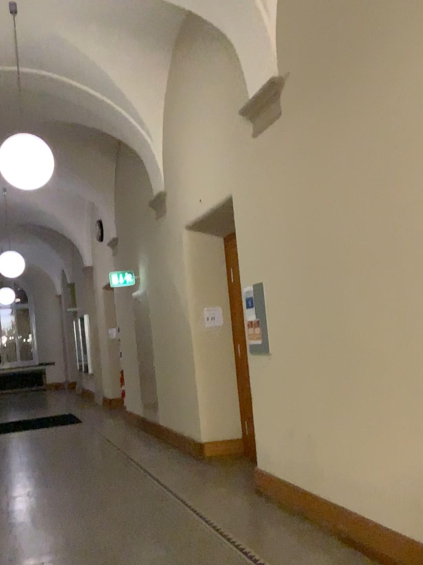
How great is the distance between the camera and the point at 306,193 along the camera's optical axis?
172 inches

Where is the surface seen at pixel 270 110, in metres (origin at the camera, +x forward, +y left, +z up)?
(4.80, -0.45, 1.30)

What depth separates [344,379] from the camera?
4020 millimetres

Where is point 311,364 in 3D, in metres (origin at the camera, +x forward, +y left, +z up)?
(4.43, -0.72, -0.59)

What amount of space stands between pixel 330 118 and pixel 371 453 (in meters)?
2.10

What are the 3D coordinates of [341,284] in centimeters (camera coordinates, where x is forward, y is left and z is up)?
(400, -83, -1)

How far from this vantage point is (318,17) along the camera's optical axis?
13.4 feet

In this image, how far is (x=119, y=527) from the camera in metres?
4.79

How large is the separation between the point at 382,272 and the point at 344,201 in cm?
58

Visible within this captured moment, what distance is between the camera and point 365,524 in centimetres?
380

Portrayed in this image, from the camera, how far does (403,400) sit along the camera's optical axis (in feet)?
11.3

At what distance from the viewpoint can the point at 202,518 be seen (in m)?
4.83

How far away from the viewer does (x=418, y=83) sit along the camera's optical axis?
10.4 ft

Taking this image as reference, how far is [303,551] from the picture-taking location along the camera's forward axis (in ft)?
13.0
